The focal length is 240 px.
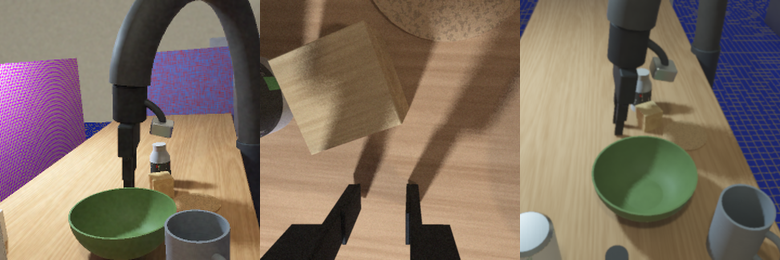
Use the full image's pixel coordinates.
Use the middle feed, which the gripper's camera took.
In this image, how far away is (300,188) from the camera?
163mm

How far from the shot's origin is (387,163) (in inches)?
5.90

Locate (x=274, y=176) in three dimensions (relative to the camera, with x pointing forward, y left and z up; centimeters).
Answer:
(16.4, 7.4, -3.0)

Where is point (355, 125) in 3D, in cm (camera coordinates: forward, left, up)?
(10.2, 1.4, 0.2)

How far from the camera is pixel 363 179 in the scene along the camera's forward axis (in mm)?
155

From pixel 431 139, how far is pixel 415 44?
0.177 ft

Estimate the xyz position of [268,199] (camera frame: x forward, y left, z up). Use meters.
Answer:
(0.168, 0.080, -0.046)

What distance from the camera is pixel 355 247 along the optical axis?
16.8cm

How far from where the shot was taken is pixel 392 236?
162mm

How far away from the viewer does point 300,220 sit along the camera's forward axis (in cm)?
16.9

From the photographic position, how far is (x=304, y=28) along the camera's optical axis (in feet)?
0.454

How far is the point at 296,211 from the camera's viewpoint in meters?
0.168

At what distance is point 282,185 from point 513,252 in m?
0.155

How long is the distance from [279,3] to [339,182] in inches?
4.24

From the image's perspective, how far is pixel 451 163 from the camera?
14.4 centimetres
